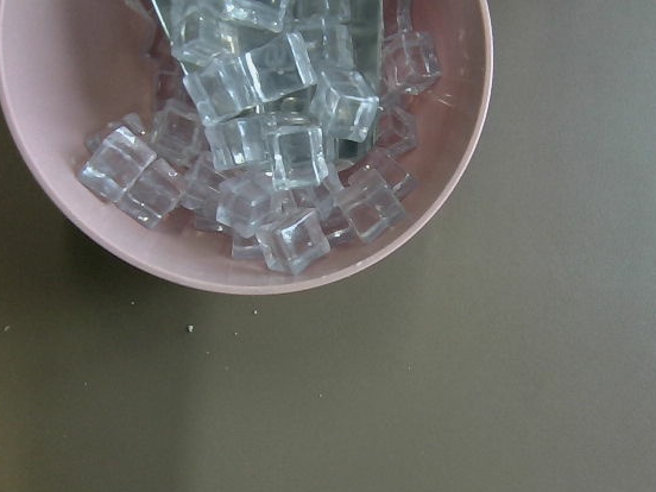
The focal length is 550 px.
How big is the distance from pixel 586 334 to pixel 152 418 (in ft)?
0.865

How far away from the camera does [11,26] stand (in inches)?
8.67

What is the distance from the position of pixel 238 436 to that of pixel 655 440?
259 millimetres

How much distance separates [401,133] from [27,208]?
0.210 m

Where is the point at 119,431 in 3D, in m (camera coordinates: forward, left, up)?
(0.315, 0.118, -0.105)

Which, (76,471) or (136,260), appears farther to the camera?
(76,471)

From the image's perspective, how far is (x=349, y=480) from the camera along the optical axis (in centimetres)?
32.4

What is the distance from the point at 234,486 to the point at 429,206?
20.3 cm

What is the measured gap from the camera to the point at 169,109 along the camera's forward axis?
26.0cm

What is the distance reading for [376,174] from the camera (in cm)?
25.1

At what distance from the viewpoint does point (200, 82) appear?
23.3 cm

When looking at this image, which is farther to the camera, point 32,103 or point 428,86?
point 428,86

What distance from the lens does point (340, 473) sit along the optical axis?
32.4cm

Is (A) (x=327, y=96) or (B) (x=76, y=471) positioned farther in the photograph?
(B) (x=76, y=471)

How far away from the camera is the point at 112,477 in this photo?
31.5 cm

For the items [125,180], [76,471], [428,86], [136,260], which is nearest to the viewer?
[136,260]

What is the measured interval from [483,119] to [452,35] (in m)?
0.052

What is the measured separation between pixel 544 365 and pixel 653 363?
0.071 m

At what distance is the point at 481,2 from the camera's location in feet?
0.753

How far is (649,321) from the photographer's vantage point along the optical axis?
0.337 m

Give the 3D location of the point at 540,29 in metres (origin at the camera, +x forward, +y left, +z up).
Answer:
(0.331, -0.130, 0.133)

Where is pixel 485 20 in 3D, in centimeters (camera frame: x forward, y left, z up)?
(23.0, -6.7, 9.5)

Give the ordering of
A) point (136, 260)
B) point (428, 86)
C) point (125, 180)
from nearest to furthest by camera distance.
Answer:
1. point (136, 260)
2. point (125, 180)
3. point (428, 86)
